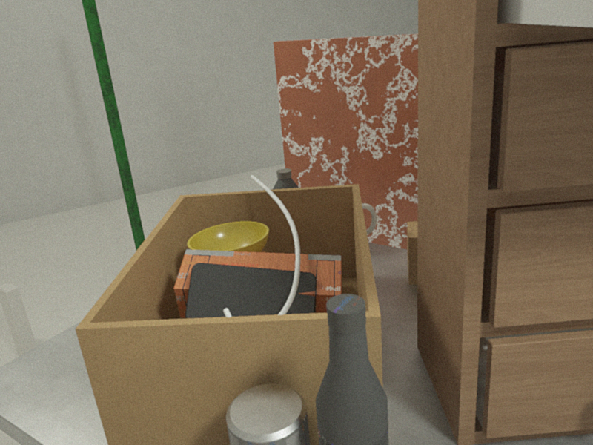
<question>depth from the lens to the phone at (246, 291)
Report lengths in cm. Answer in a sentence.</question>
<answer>The distance between the lens and the phone at (246, 291) is 64.7 centimeters.</answer>
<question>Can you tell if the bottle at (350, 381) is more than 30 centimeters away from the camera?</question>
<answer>yes</answer>
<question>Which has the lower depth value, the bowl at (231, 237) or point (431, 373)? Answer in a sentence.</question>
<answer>Looking at the bowl at (231, 237) and point (431, 373), what sits nearer the lens is point (431, 373).</answer>
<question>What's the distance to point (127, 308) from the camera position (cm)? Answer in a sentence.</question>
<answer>Point (127, 308) has a depth from the camera of 62.5 centimeters.</answer>
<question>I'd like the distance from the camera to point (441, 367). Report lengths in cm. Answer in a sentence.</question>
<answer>The z-distance from the camera to point (441, 367) is 60.3 centimeters.</answer>
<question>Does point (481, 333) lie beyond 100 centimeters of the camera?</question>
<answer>no</answer>
